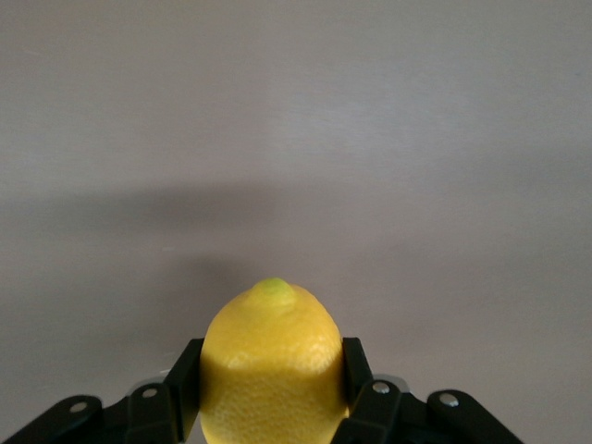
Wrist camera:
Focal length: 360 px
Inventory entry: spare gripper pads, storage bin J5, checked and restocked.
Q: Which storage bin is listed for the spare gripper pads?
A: The spare gripper pads are listed in storage bin J5.
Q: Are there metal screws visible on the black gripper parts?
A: Yes, several are visible.
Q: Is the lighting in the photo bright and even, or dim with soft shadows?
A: The lighting is rather dim, with soft shadows on the grey surface.
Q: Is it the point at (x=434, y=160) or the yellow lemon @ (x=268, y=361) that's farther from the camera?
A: point at (x=434, y=160)
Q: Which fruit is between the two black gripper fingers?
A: Lemon
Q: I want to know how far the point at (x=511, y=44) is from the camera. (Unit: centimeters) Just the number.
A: 23.9
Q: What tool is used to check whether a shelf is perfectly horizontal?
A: A spirit level
